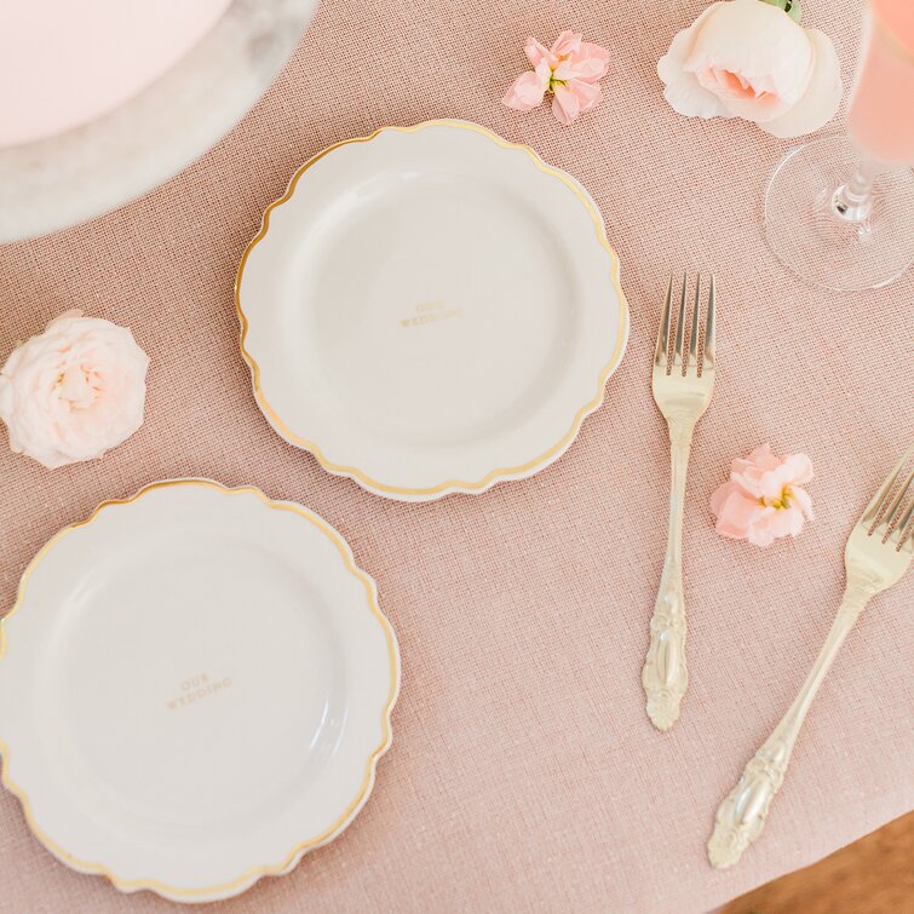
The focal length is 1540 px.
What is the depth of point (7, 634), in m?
0.603
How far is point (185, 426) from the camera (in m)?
0.642
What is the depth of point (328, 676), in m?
0.605
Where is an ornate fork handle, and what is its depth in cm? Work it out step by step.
Location: (671, 598)
Endpoints: (661, 729), (683, 419)
Size in the image = sqrt((683 - 661)^2 + (729 - 419)^2) = 311 px
Actual size ≈ 12.3 cm
Distance = focal length * actual size / size in the image = 1540 * 12.3 / 311 = 60.9 cm
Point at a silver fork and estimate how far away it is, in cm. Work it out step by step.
Location: (682, 415)
Endpoints: (660, 728), (685, 277)
Size in the image = sqrt((685 - 660)^2 + (728 - 277)^2) = 452 px
Actual size ≈ 18.4 cm
Distance = focal length * actual size / size in the image = 1540 * 18.4 / 452 = 62.7 cm
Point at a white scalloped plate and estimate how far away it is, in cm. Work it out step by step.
Location: (432, 310)
Endpoints: (240, 317), (625, 306)
Size in the image = sqrt((625 - 240)^2 + (317 - 306)^2) = 385 px
Actual size ≈ 16.0 cm
Distance = focal length * actual size / size in the image = 1540 * 16.0 / 385 = 64.0 cm
